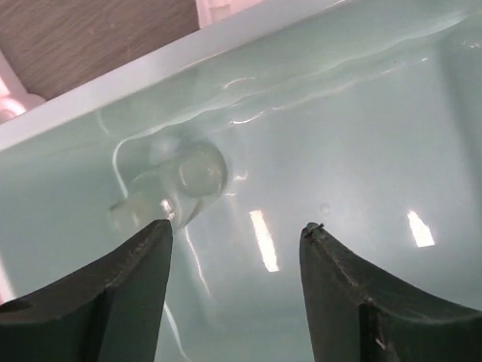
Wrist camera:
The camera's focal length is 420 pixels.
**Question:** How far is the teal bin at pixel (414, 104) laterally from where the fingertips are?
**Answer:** right 11.0 cm

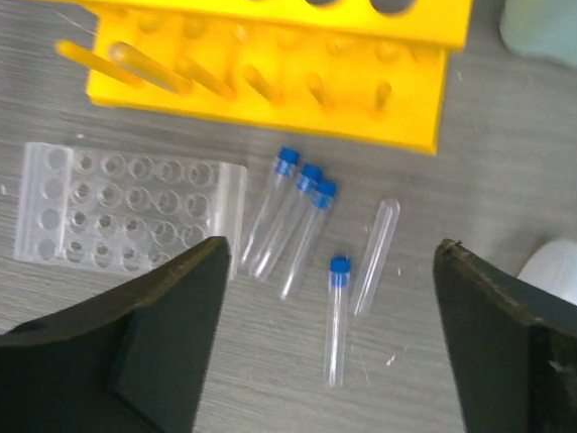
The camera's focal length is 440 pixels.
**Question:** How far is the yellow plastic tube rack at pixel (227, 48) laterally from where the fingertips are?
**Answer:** left 6.7 cm

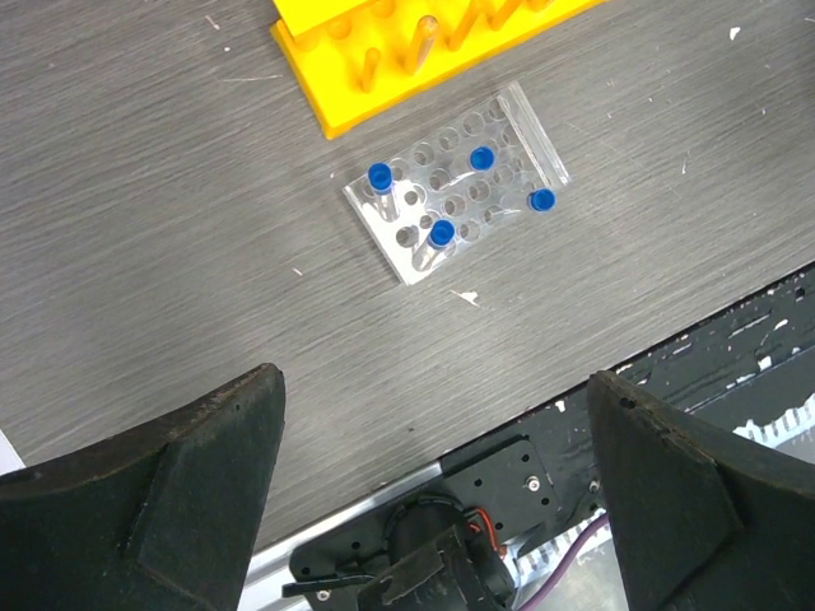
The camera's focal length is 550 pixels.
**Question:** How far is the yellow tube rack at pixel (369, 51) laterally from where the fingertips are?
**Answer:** left 3.7 cm

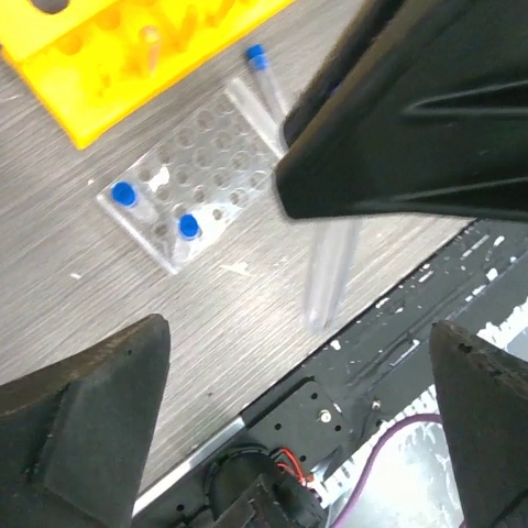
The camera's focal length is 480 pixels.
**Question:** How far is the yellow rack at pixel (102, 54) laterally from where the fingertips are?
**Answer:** left 13.6 cm

